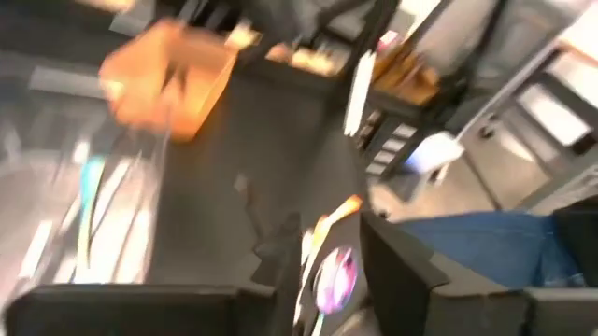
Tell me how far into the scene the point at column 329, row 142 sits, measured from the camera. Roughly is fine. 21 inches.
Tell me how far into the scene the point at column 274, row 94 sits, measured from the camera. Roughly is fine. 23 inches.
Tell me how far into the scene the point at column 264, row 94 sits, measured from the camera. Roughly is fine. 23 inches.
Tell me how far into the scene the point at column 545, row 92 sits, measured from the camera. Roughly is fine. 92 inches.
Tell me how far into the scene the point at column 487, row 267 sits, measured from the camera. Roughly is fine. 23 inches.
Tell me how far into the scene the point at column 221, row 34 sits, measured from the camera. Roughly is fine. 22 inches.
